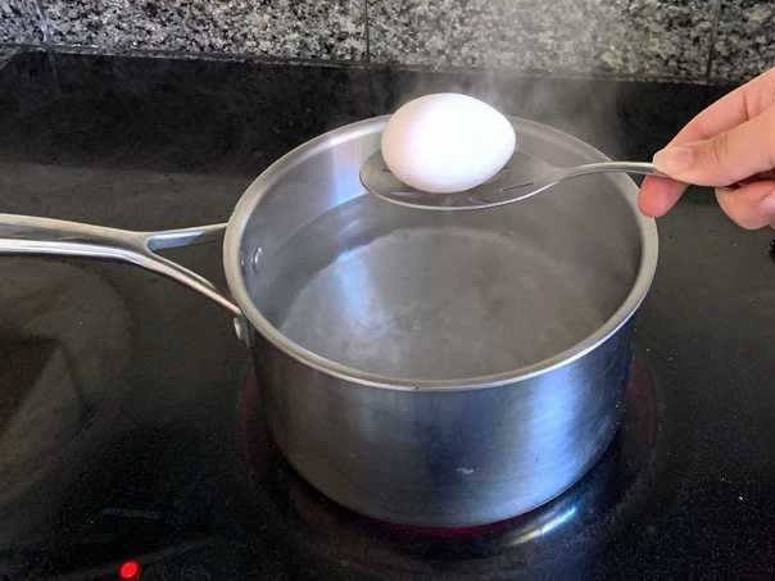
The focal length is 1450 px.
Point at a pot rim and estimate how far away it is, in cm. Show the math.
Location: (426, 385)
Opposite edges: (222, 262), (646, 293)
Span in the image = sqrt((646 - 222)^2 + (293 - 262)^2) = 425 px
True span: about 16.7 cm
Distance = focal length * true span / span in the image = 1450 * 16.7 / 425 = 57.0 cm
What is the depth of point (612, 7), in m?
0.788
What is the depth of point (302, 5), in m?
0.822
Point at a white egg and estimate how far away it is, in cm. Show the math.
Location: (447, 143)
Opposite edges: (381, 146), (513, 139)
Span in the image = sqrt((513 - 381)^2 + (146 - 139)^2) = 132 px
True span: about 5.9 cm
Distance = focal length * true span / span in the image = 1450 * 5.9 / 132 = 64.8 cm
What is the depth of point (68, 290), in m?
0.705
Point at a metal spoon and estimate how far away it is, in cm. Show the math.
Location: (493, 190)
Opposite edges: (370, 190), (660, 172)
Span in the image = sqrt((660 - 370)^2 + (190 - 172)^2) = 291 px
True span: about 13.2 cm
Distance = focal length * true span / span in the image = 1450 * 13.2 / 291 = 65.8 cm
